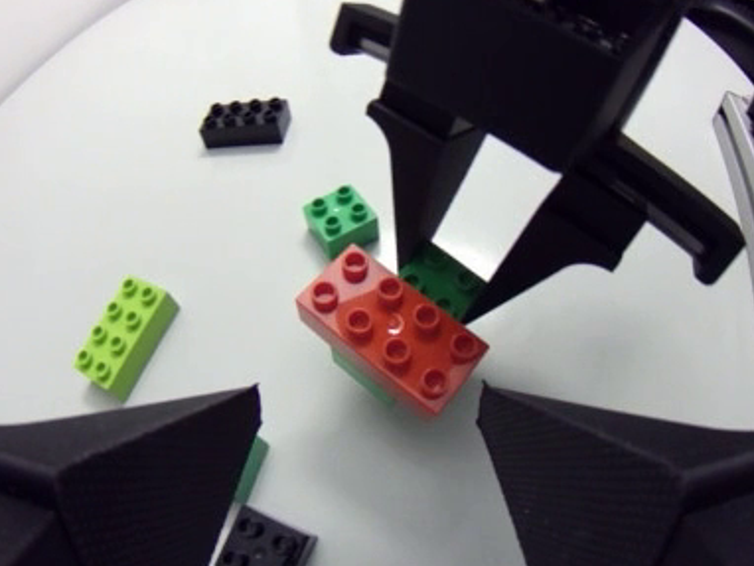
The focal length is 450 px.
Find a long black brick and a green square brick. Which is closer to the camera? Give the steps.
Long black brick: pixel (245, 121), depth ≈ 29.6 cm
Green square brick: pixel (344, 215), depth ≈ 24.1 cm
Depths: 24.1 < 29.6
Closer to the camera: green square brick
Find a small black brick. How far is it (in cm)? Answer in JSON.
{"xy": [265, 549], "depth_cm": 15.2}
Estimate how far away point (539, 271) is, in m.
0.141
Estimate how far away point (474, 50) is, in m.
0.068
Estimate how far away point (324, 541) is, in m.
0.169
